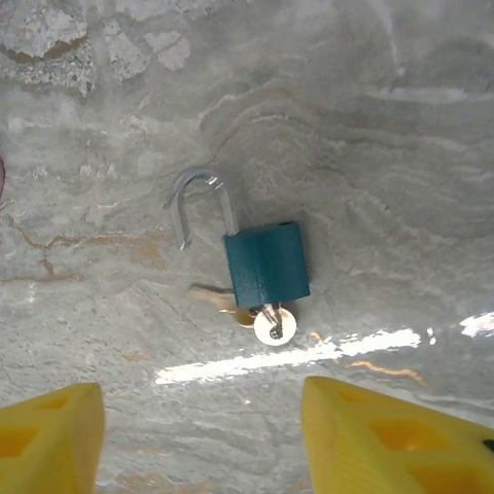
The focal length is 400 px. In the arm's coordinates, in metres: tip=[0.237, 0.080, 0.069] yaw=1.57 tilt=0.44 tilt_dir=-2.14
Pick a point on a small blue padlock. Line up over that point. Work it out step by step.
Small blue padlock: pixel (268, 267)
Spot straight below the gripper: (258, 313)
Offset right in the image: about 0.004 m
Offset up in the image: about 0.019 m
Image right, in the arm's axes = (cos(yaw), sin(yaw)) = (cos(1.57), sin(1.57)) = (0.001, 1.000)
Image up, in the arm's axes = (-sin(yaw), cos(yaw)) = (-1.000, 0.001)
Move = offset right * image right + offset up * image up = 0.004 * (0.001, 1.000) + 0.019 * (-1.000, 0.001) = (-0.019, 0.004) m
Target = tip + move = (0.237, 0.080) + (-0.019, 0.004) = (0.218, 0.084) m
Length of the move = sqrt((-0.019)^2 + 0.004^2) = 0.019 m
Already lined up (within 0.02 m)? 0.019 < 0.02, so yes
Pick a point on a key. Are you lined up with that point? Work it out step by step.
Key: pixel (276, 324)
Spot straight below the gripper: (258, 313)
Offset right in the image: about 0.006 m
Offset up in the image: about -0.004 m
Image right, in the arm's axes = (cos(yaw), sin(yaw)) = (cos(1.57), sin(1.57)) = (0.001, 1.000)
Image up, in the arm's axes = (-sin(yaw), cos(yaw)) = (-1.000, 0.001)
Move = offset right * image right + offset up * image up = 0.006 * (0.001, 1.000) + (-0.004) * (-1.000, 0.001) = (0.004, 0.006) m
Target = tip + move = (0.237, 0.080) + (0.004, 0.006) = (0.241, 0.086) m
Length of the move = sqrt(0.004^2 + 0.006^2) = 0.007 m
Lined up (within 0.02 m)? 0.007 < 0.02, so yes
